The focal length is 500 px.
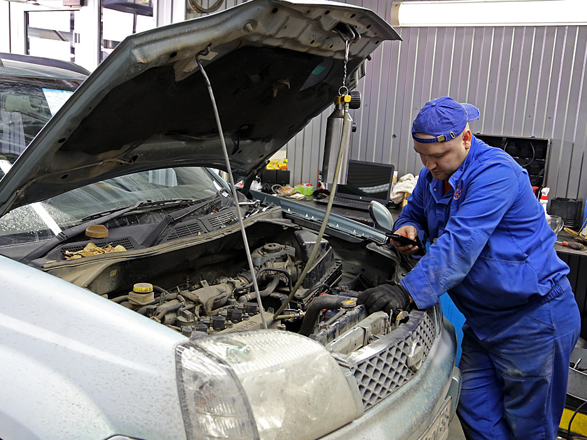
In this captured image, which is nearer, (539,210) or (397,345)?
(397,345)

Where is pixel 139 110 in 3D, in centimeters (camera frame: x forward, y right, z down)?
(172, -54, -38)

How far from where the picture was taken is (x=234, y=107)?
2079mm

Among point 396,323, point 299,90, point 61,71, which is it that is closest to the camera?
point 396,323

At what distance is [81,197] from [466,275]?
162 cm

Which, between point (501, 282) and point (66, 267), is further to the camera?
point (501, 282)

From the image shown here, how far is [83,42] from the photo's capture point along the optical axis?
6.22 metres

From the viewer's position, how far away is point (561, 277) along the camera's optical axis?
208 centimetres

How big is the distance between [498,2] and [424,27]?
2.47 feet

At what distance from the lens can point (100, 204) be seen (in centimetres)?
211

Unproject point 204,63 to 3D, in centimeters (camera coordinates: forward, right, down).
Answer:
(161, -29, -51)

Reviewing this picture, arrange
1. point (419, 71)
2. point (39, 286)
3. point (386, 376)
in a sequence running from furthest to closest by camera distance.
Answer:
point (419, 71)
point (386, 376)
point (39, 286)

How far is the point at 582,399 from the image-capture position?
2976 millimetres

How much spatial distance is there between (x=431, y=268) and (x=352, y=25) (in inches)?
35.7

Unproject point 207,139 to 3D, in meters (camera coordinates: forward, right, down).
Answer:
(2.26, -0.39, -0.37)

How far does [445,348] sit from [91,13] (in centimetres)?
599

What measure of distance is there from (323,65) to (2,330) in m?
1.46

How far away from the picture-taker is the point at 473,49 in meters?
5.11

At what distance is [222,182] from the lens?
9.17 ft

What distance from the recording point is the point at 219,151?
240 cm

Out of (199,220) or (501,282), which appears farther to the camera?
(199,220)

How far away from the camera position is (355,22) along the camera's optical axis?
167 cm

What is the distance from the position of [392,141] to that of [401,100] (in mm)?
461
